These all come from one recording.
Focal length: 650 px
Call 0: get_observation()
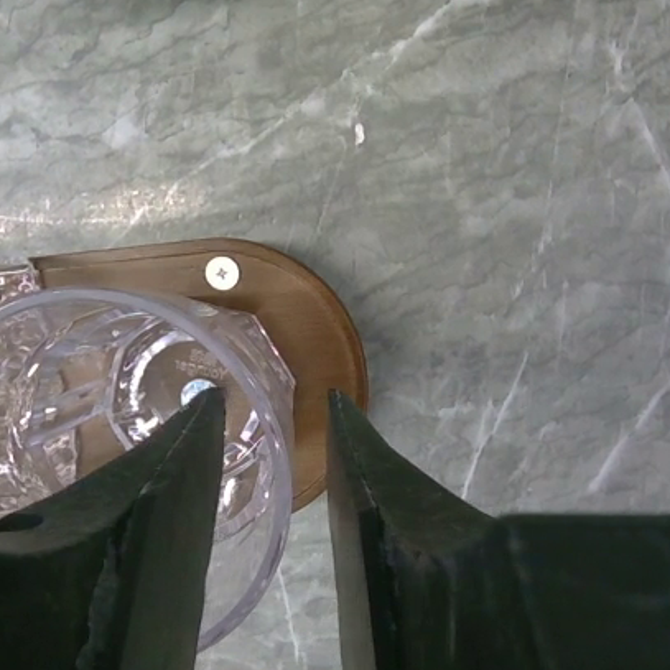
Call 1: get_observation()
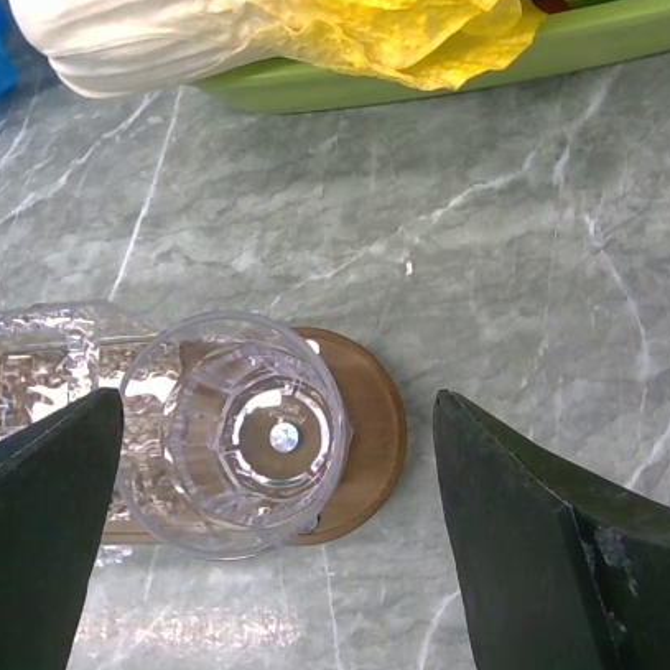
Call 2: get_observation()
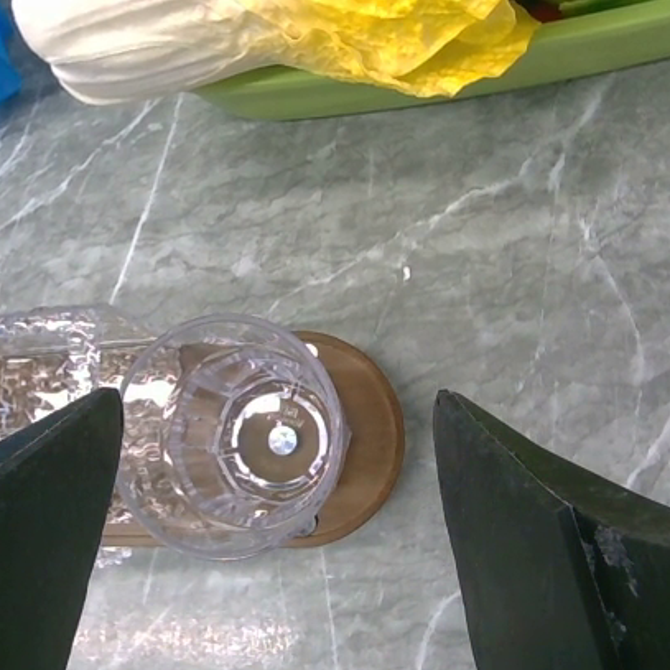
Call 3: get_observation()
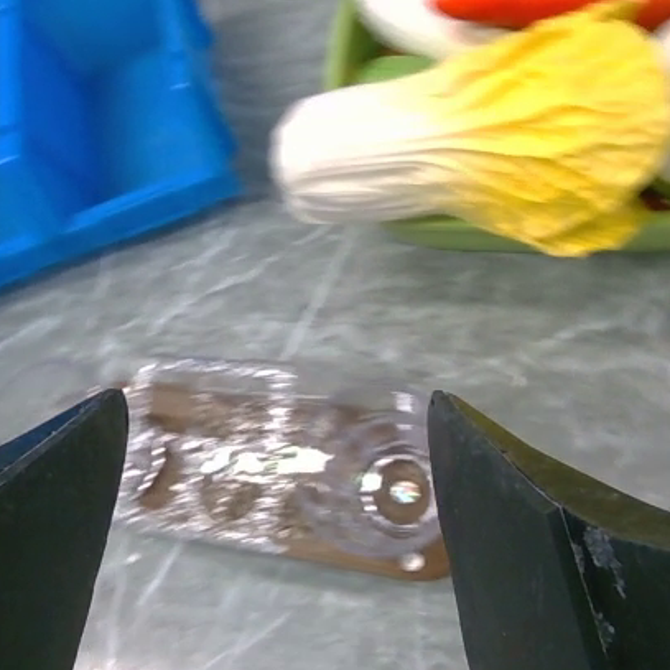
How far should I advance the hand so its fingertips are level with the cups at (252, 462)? 0.123 meters
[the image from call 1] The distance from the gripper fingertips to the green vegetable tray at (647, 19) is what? 0.234 meters
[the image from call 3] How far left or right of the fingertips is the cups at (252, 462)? left 0.025 meters
